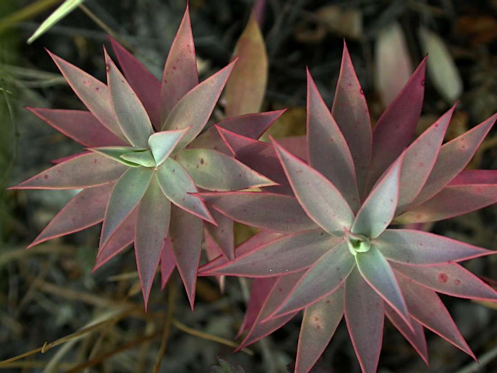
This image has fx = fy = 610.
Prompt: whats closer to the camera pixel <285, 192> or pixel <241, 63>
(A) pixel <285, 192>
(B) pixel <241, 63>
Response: (A)

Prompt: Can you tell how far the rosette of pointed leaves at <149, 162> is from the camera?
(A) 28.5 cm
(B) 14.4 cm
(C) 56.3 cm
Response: (A)

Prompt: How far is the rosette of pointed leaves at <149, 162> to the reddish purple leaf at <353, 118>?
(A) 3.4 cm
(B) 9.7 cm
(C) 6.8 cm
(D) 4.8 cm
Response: (B)

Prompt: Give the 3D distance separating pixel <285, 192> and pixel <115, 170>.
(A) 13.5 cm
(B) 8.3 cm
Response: (B)

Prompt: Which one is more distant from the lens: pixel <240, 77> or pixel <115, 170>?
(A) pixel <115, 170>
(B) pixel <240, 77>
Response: (B)

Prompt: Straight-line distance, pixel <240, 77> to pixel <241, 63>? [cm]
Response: 0.9 cm

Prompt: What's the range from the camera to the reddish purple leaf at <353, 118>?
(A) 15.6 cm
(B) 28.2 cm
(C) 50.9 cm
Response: (B)

